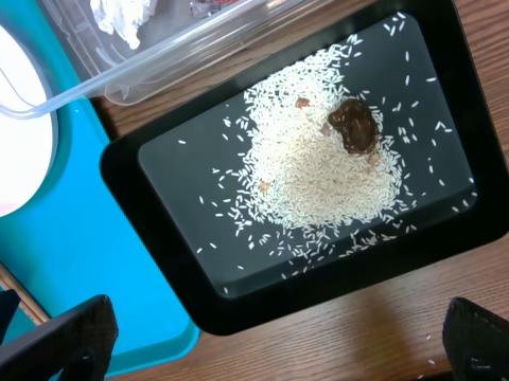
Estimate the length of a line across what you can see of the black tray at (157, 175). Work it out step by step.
True size ~ 27.5 cm
Edge pixels: (137, 229), (484, 103)
Size in pixels = sqrt((484 - 137)**2 + (229 - 103)**2) = 369 px
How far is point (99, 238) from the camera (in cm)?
32.3
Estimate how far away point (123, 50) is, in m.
0.27
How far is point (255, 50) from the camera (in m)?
0.26
